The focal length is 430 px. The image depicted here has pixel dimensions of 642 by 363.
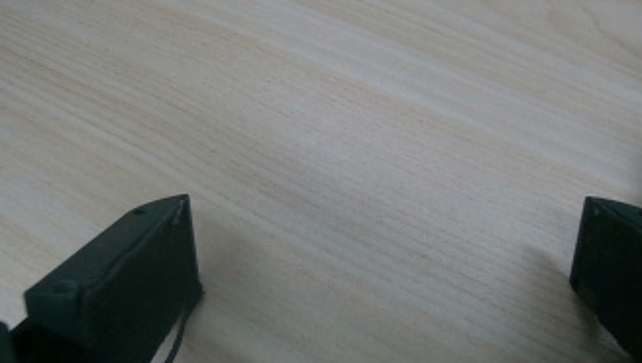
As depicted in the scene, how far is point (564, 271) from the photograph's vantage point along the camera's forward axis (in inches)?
3.85

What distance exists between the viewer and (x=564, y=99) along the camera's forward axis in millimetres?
121

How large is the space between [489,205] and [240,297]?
0.07 meters

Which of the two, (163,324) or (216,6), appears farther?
(216,6)

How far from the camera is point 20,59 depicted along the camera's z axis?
0.461ft

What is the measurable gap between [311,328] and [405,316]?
2.1 cm

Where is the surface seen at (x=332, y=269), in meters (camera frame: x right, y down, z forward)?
(0.003, 0.021, 0.102)

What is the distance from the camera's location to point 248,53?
0.14 metres

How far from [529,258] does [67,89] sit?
139mm

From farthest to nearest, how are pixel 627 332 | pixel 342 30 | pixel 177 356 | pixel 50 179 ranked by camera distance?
pixel 342 30 > pixel 50 179 > pixel 177 356 > pixel 627 332

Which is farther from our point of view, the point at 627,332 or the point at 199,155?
the point at 199,155

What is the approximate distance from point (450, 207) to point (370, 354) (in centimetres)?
4.1

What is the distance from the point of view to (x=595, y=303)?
0.08 meters

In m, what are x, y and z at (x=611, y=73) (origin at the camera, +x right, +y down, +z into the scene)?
(0.089, -0.033, 0.125)

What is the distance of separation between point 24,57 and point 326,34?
0.315ft

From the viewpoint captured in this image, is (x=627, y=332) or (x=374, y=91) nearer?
(x=627, y=332)

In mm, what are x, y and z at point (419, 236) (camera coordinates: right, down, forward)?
(24, 14, 104)

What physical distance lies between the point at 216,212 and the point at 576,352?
90 millimetres

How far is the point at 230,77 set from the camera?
13.2cm

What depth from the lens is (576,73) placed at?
125 millimetres

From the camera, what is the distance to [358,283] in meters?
0.10

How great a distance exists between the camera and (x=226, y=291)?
0.10m

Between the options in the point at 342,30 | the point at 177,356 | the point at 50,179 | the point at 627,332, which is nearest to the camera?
the point at 627,332
